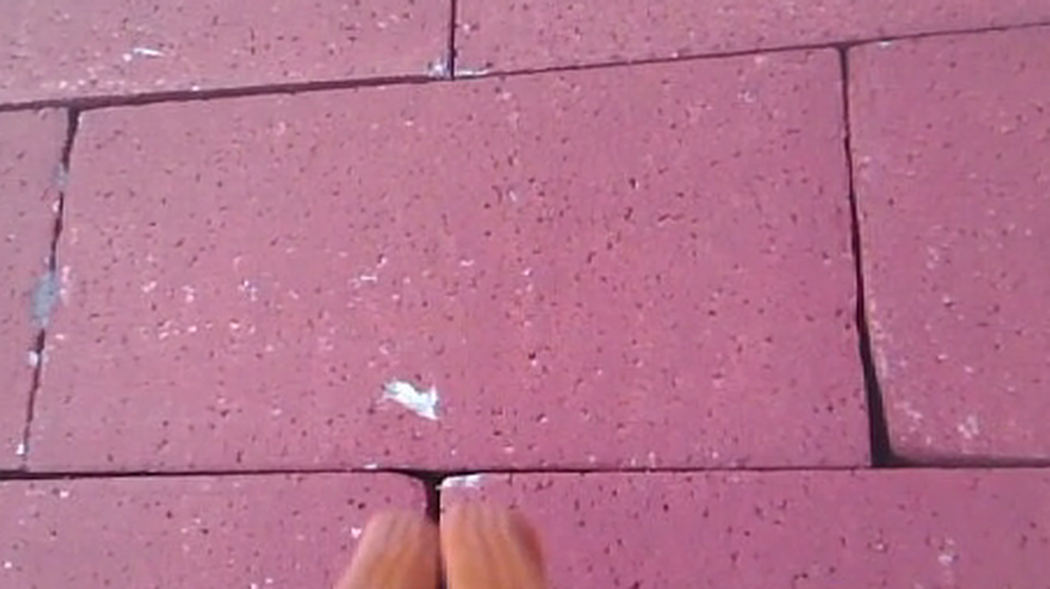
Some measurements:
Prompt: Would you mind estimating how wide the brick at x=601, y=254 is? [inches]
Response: 4.6 inches

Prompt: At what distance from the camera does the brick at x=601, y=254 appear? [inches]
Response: 12.6 inches

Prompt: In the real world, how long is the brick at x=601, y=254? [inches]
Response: 9.2 inches

